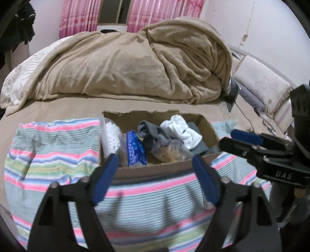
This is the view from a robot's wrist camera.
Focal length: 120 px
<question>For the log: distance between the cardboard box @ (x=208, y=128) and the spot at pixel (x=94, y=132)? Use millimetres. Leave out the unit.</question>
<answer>282</answer>
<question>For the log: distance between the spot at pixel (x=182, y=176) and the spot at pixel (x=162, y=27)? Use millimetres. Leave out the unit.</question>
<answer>562</answer>
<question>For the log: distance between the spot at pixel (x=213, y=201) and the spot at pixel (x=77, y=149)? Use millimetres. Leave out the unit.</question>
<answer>285</answer>
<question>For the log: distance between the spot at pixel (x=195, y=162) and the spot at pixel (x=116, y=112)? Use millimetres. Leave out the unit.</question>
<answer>188</answer>
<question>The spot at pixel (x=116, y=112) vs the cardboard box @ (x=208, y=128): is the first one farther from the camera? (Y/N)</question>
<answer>N</answer>
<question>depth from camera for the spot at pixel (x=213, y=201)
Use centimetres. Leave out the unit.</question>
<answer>6.2</answer>
